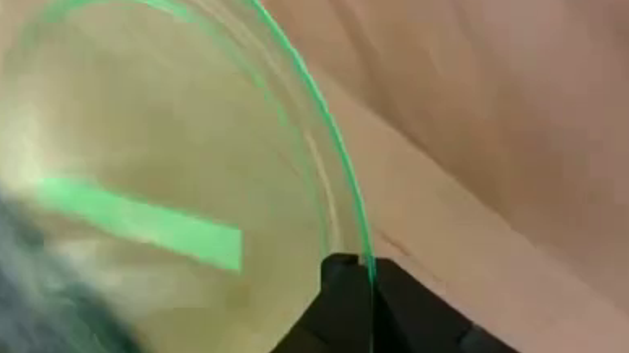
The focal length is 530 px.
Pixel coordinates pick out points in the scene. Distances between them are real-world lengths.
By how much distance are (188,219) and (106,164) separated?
0.135 ft

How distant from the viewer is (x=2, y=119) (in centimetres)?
22.7

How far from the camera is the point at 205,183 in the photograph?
166mm

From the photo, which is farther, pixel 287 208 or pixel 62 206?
pixel 62 206

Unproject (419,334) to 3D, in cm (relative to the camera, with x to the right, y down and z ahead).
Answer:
(1.5, 2.2, 7.2)

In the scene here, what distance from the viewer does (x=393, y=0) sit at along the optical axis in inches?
4.97

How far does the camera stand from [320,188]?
0.483 feet

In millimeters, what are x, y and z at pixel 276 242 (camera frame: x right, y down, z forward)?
(-11, 20, 158)

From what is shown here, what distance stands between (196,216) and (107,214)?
46mm

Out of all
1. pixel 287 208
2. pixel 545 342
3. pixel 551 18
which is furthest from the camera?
pixel 287 208

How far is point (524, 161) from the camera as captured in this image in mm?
123

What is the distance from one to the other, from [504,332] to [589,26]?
0.079 meters

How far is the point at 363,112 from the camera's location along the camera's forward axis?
0.138m

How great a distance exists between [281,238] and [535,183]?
7.3cm

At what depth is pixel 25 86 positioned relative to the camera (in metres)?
0.210

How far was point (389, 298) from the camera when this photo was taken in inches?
3.34

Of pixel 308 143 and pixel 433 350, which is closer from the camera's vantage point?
pixel 433 350

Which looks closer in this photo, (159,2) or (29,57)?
(159,2)

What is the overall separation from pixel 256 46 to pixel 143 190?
0.069m

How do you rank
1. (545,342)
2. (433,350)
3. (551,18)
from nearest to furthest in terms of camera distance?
(433,350)
(551,18)
(545,342)

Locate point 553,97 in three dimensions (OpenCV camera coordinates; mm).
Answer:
(53, -18, 116)

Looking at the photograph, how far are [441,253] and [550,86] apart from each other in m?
0.051

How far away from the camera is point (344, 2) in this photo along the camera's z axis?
0.432 ft
